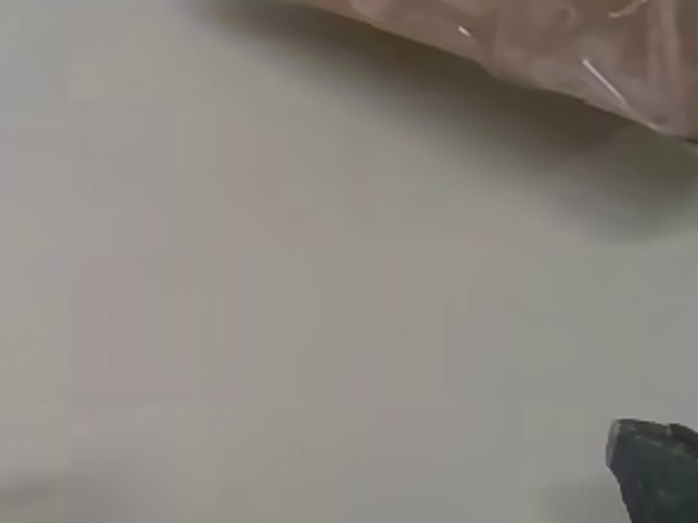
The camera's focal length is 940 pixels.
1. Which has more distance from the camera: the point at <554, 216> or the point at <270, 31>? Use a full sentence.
Depth comparison of the point at <270, 31> and the point at <554, 216>: the farther is the point at <270, 31>.
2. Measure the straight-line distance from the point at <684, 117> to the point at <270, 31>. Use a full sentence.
A string stretched from the point at <684, 117> to the point at <270, 31> would measure 8.2 centimeters.
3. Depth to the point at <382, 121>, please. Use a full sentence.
The z-distance from the camera to the point at <382, 121> is 16.7 centimeters.
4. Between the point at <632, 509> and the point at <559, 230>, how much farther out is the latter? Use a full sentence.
The difference in camera distance, the point at <559, 230> minus the point at <632, 509>, is 5.4 centimeters.
